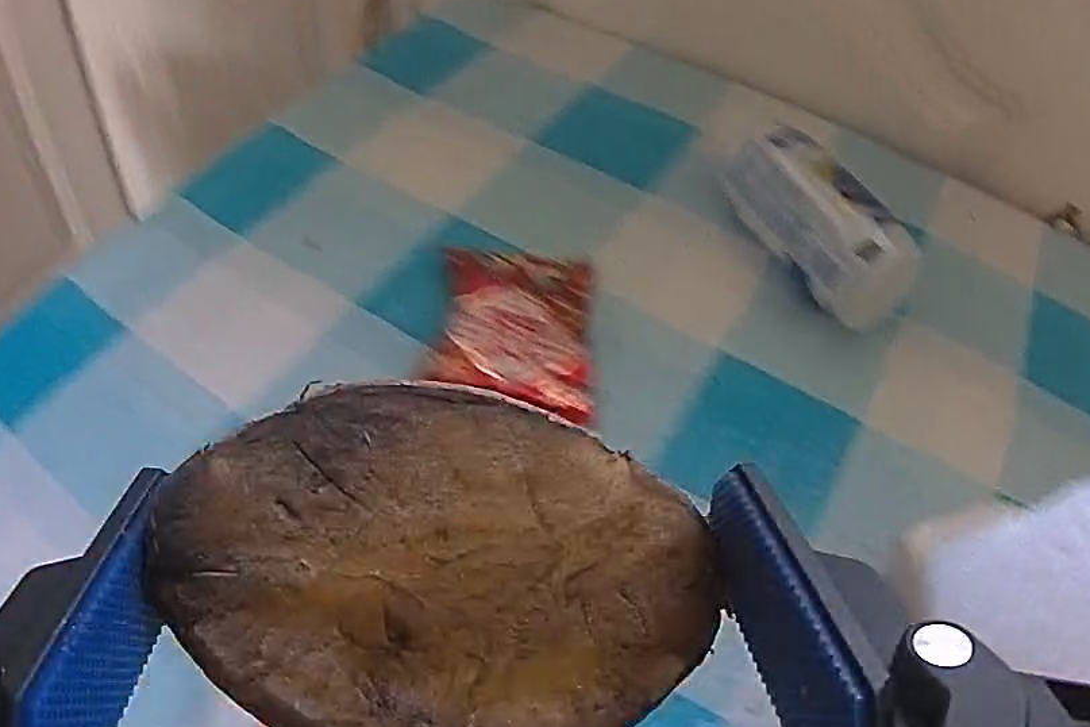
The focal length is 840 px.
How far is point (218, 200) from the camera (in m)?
0.321
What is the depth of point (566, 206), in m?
0.322
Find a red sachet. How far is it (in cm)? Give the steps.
Location: (516, 329)
Opposite edges: (449, 315), (588, 344)
Span in the image = √((588 − 449)² + (344 − 315)²) = 142 px
Actual span ≈ 4.4 cm
Depth = focal length × actual span / span in the image = 840 × 4.4 / 142 = 26.0 cm
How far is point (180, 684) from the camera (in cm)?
19.0
